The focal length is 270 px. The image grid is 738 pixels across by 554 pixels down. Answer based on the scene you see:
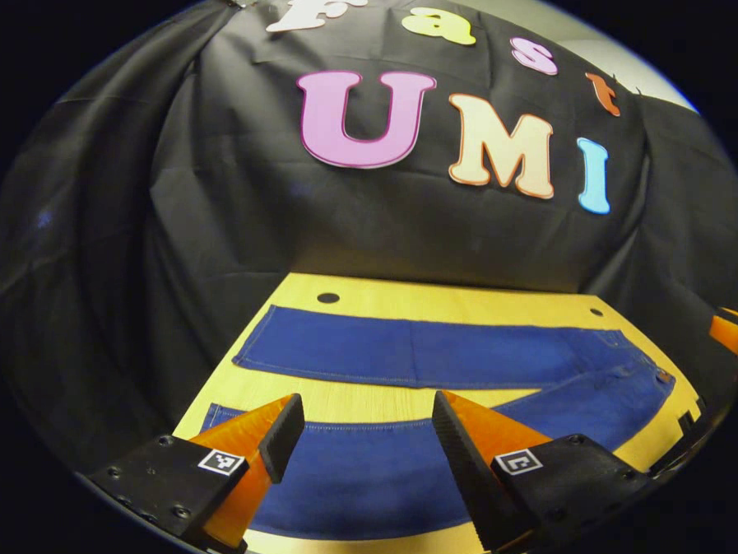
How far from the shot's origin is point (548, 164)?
55.1cm

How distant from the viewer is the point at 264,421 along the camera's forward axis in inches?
3.90

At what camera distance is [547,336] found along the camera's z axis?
0.48 m

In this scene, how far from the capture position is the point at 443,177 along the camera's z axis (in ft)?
1.88

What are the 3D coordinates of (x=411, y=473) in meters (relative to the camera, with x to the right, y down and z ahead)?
(0.042, 0.216, 0.185)

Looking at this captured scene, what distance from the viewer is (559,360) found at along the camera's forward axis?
38.0cm

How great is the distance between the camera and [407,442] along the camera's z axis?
0.742 feet

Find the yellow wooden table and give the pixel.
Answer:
[420,295]

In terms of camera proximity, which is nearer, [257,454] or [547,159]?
[257,454]

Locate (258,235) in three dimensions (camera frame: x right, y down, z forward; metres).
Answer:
(-0.284, -0.123, 0.632)

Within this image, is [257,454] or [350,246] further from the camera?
[350,246]

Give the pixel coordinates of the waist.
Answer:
[647,373]

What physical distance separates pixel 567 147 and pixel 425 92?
0.47 meters

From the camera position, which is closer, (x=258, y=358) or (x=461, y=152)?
(x=258, y=358)

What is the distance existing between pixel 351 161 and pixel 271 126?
0.741 feet

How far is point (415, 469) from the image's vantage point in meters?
0.19

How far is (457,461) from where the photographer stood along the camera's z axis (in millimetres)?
82

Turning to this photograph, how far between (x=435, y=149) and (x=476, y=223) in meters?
0.24

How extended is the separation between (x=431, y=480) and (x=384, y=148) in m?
0.67
